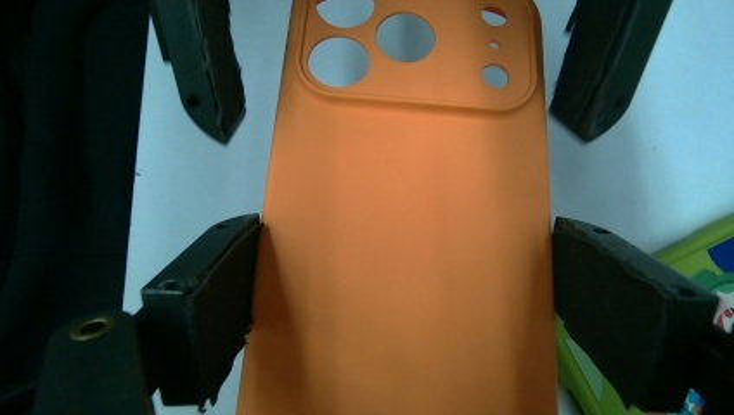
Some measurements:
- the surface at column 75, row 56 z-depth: 9 inches
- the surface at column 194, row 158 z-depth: 7 inches
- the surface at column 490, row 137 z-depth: 4 inches
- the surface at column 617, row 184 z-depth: 7 inches
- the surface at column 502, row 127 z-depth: 4 inches
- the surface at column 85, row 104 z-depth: 9 inches
